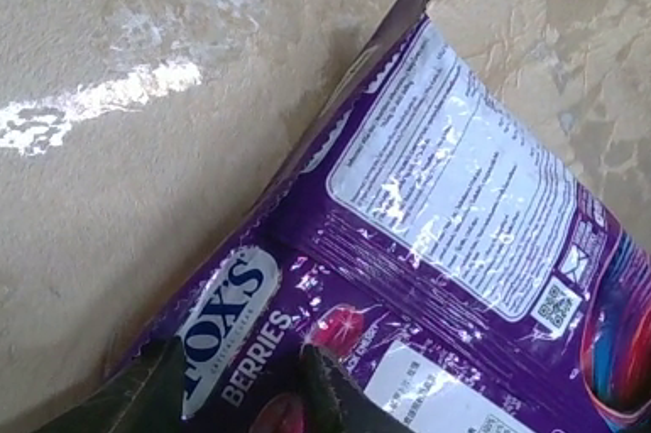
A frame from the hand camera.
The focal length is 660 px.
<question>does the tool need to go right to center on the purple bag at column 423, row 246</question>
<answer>yes</answer>
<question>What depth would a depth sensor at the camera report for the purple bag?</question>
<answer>15.5 centimetres</answer>
